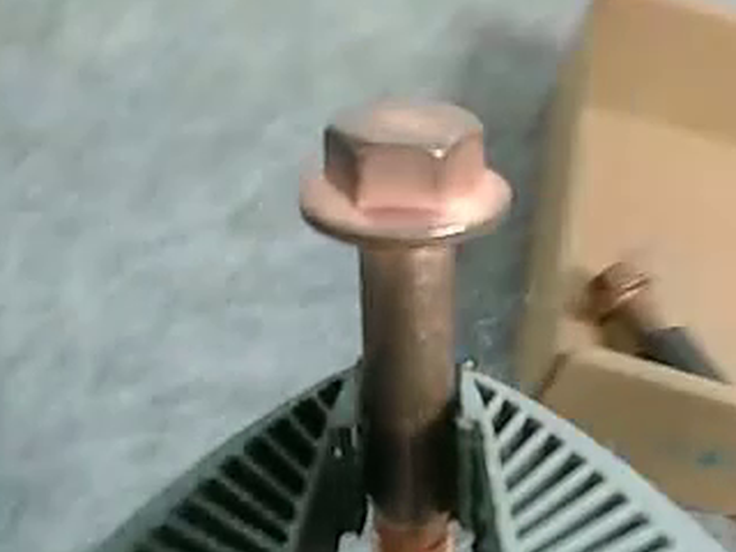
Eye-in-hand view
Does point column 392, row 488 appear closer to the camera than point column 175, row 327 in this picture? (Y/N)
Y
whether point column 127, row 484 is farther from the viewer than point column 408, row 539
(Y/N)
Y
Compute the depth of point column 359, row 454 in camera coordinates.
About 0.116 m
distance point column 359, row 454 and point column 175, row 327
About 0.171 m
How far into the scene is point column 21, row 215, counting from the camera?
About 0.292 m
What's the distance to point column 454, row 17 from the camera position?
About 0.380 m
